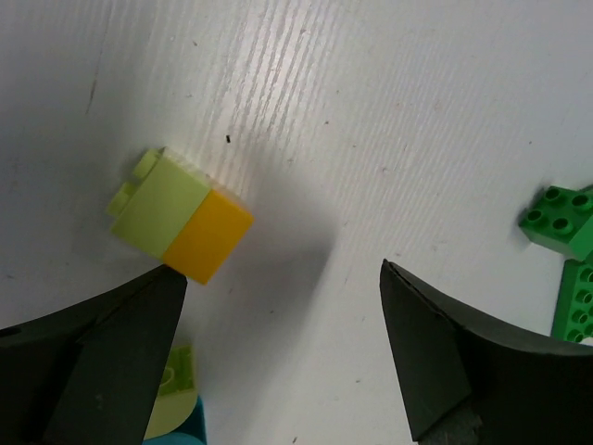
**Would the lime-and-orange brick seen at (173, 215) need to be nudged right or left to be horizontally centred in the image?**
Right

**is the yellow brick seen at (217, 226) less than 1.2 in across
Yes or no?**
Yes

